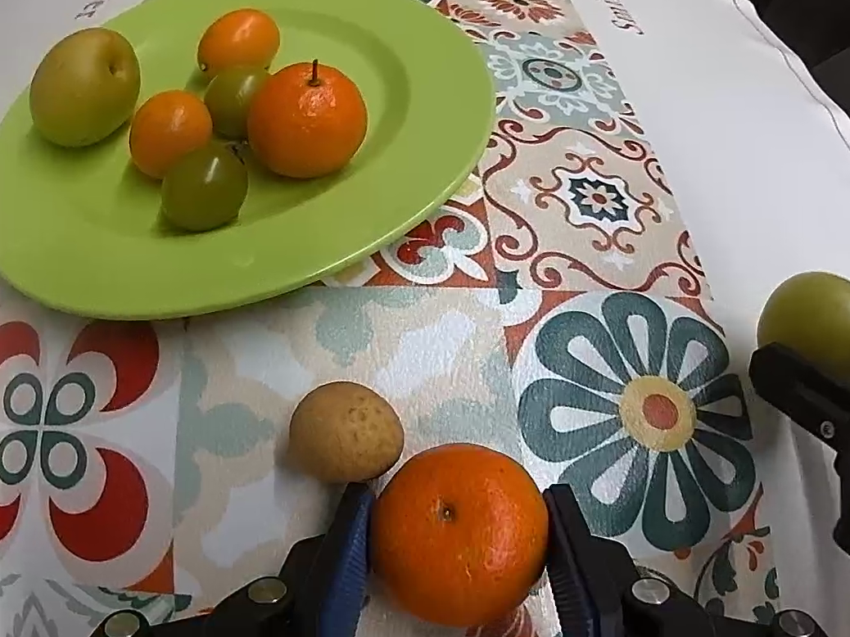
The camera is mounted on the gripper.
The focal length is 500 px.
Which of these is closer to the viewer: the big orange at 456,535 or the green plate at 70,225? the big orange
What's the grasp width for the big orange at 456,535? 3.7 cm
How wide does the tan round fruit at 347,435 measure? 2.7 cm
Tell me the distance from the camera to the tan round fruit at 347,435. 11.3 cm
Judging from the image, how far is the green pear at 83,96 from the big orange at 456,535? 19.1 cm
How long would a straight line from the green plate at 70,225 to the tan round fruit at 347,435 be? 12.8 cm
